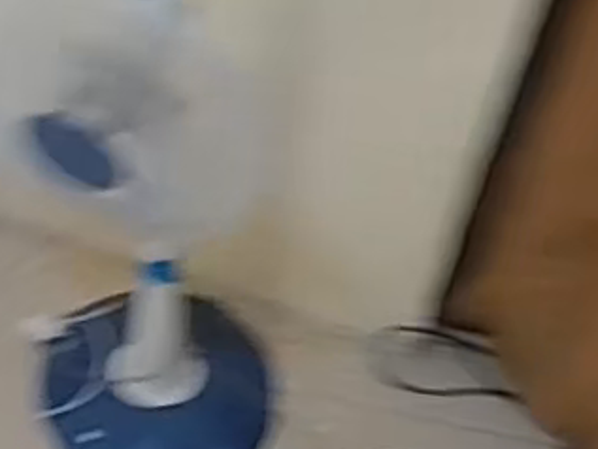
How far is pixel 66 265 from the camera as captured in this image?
2014mm

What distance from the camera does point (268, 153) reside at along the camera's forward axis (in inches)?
63.89

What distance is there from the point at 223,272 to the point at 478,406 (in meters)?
0.48

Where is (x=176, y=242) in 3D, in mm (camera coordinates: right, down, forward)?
(-183, 27, 1701)

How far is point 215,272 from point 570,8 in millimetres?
620

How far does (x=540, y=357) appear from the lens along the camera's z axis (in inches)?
68.92

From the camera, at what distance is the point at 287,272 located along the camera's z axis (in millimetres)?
1731

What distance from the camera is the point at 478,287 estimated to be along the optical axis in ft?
6.12

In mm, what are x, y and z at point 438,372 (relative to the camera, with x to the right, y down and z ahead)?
(218, 241, 1967)

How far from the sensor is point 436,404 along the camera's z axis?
193.3cm

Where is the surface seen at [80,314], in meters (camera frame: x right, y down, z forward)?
(-0.380, 0.158, 1.966)

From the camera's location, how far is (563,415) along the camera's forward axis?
175.4 cm

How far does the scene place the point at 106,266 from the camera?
200.2 centimetres

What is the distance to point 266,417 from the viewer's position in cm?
187.3

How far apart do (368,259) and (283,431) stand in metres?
0.35

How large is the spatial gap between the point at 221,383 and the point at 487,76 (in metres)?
0.67

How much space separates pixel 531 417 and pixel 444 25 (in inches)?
28.82
